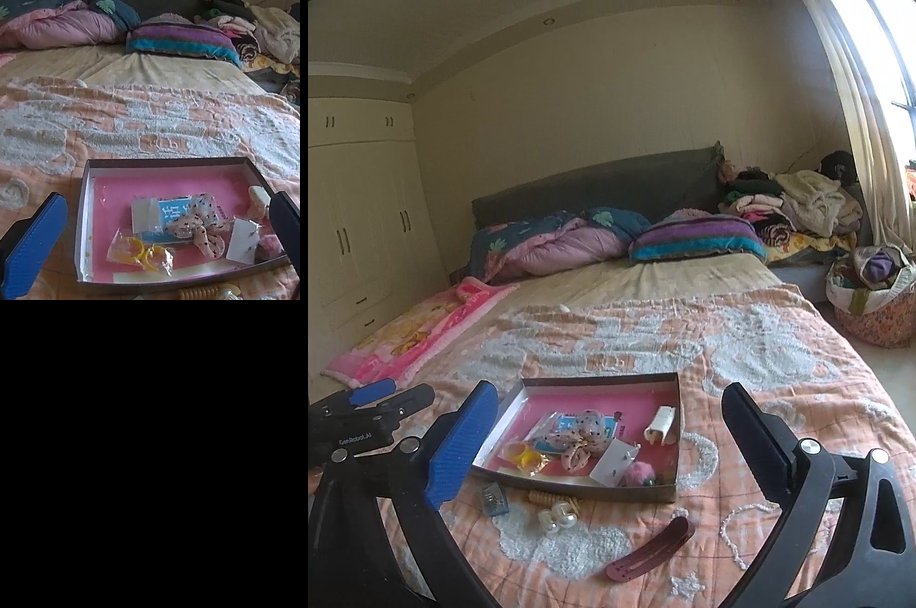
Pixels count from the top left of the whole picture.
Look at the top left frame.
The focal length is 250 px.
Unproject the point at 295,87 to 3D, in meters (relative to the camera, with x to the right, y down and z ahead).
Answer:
(1.007, -0.413, 1.477)

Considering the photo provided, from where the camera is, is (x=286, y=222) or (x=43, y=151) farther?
(x=43, y=151)

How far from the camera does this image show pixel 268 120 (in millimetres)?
686

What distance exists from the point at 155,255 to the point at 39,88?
63.6 cm

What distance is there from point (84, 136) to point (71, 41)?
2.920ft

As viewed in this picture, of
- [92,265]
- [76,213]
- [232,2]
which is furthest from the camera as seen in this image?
[232,2]

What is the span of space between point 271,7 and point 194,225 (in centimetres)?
208.1

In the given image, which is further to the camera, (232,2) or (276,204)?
(232,2)

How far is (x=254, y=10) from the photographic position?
168.4cm

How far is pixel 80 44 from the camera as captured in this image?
121.6cm

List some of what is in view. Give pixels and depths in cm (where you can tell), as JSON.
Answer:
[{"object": "dotted bow", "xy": [203, 226], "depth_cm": 33.5}, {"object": "blue card", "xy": [167, 218]}, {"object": "tan ridged clip", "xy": [195, 295], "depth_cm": 25.7}, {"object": "shallow box", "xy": [90, 214], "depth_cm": 36.2}, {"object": "white earring card", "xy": [244, 240], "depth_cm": 31.4}, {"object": "clear bag", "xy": [139, 252]}]

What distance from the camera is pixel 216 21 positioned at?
4.966 feet

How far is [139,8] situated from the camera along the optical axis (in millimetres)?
1771

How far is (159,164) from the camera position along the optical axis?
1.437 feet

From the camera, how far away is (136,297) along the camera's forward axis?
260mm

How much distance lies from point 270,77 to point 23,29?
1.636 m

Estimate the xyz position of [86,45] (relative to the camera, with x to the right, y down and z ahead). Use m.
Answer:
(-0.356, -0.561, 1.252)

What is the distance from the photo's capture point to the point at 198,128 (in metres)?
0.594
